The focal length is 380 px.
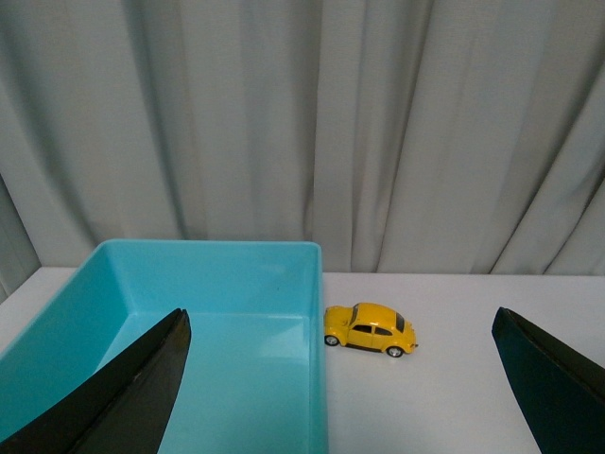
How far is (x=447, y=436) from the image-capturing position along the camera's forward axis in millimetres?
342

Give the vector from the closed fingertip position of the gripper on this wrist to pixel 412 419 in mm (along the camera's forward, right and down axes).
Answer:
(253, 96, 155)

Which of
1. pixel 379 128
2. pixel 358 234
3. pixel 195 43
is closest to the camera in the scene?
pixel 195 43

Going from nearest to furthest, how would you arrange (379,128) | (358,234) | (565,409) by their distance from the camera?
(565,409)
(379,128)
(358,234)

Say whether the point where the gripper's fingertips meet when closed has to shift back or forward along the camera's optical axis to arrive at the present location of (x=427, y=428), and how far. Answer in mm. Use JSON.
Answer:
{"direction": "forward", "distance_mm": 246}

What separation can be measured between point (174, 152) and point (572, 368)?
1.460 ft

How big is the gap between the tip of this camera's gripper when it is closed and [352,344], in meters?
0.336

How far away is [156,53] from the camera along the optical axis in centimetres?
38.7

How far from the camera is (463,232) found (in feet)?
1.626

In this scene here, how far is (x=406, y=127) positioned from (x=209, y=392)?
34.8 centimetres

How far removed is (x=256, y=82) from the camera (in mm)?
388

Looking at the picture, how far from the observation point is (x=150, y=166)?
0.437 meters

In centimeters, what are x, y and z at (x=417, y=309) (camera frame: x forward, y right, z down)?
(48.1, 14.7, 9.9)

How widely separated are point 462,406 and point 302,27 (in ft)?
1.321

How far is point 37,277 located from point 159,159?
0.271m

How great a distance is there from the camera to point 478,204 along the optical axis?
0.470m

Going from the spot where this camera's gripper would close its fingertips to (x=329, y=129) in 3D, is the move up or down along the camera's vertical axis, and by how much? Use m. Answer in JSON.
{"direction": "up", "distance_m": 0.132}

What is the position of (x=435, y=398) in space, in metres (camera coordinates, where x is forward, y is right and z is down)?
(0.373, 0.132, 0.165)

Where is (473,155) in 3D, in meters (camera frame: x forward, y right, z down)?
(0.430, 0.196, -0.088)

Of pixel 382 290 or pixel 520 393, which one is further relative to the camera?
pixel 382 290

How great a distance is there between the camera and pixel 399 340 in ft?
1.303

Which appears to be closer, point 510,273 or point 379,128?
point 379,128

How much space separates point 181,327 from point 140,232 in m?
0.442

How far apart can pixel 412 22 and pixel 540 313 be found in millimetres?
385

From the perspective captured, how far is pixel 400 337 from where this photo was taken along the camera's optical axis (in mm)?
397

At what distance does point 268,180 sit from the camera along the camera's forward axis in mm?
456

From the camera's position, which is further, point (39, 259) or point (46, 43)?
point (39, 259)
